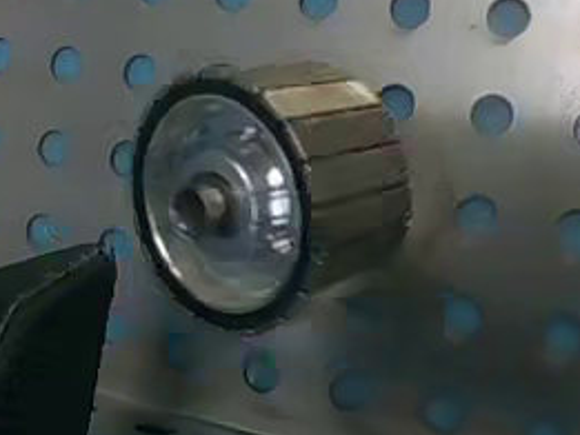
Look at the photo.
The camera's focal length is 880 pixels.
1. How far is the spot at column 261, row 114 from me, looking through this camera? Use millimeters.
It's 118 mm away.
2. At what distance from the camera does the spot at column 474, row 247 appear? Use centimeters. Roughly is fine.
Somewhere near 13 cm.
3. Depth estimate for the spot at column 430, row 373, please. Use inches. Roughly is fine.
Looks like 5 in.
